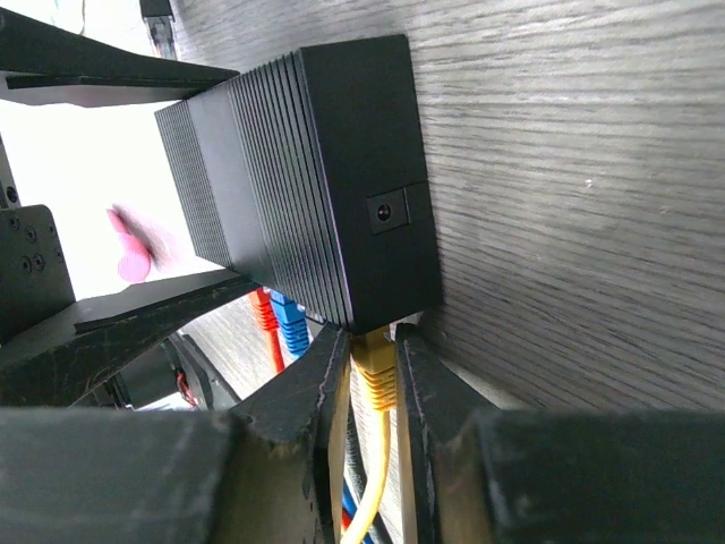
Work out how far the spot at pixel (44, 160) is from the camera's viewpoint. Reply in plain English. Seen from the camera, the spot at pixel (44, 160) lies at a depth of 70.1 centimeters.
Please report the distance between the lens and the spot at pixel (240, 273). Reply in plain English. Seen from the camera, the spot at pixel (240, 273) lies at a depth of 18.3 centimeters.
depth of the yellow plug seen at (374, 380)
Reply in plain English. The distance between the lens and the yellow plug seen at (374, 380) is 13.8 centimeters.
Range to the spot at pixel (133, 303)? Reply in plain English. From the viewpoint of this photo, the spot at pixel (133, 303) is 16.7 centimeters away.
